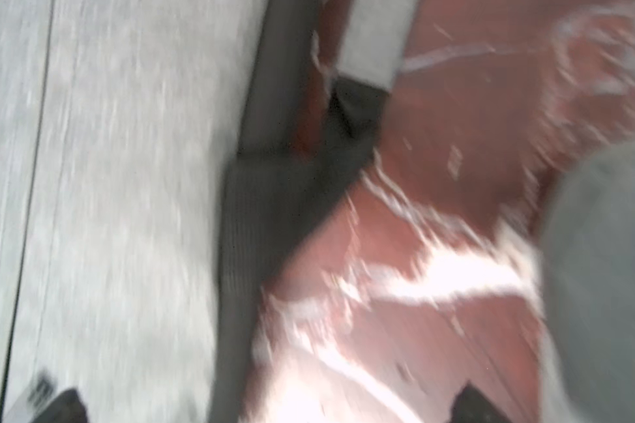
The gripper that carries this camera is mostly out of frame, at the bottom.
Prompt: In the eye-in-hand camera, how far vertically is the black webbing strap at (279, 189) from the gripper's approach line?
Response: up: 2.4 cm

